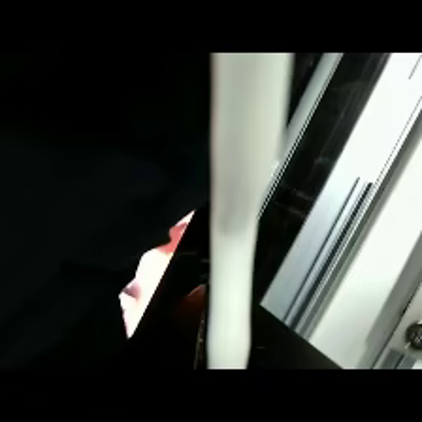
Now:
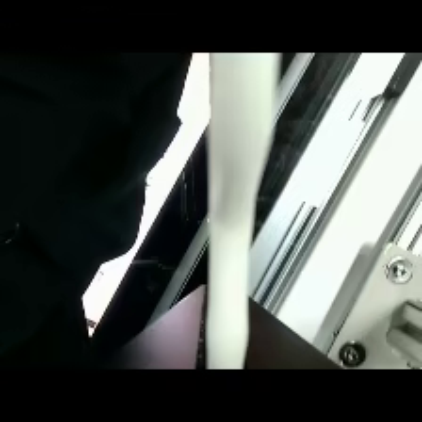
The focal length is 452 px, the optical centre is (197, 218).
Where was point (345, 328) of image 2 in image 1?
[409, 304]
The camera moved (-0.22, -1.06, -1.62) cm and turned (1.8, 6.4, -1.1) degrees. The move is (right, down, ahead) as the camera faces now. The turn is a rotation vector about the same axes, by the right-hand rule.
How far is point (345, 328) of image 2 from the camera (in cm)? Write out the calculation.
Same point in image 1: (409, 304)
Lens distortion: small
Corrected for the turn = (409, 304) rotated by (-1.8, -6.4, 1.1) degrees = (350, 318)
Disparity in y = 318 − 328 = -10 px
Pixels from centre = 318 − 218 = 100 px
Depth = (focal length × move down − pixels from centre × move ahead) / disparity = (452 × (-1.06) − 100 × (-1.62)) / (-10) = (-479.12 − (-162)) / (-10) = -317.12 / (-10) = 31.7 cm
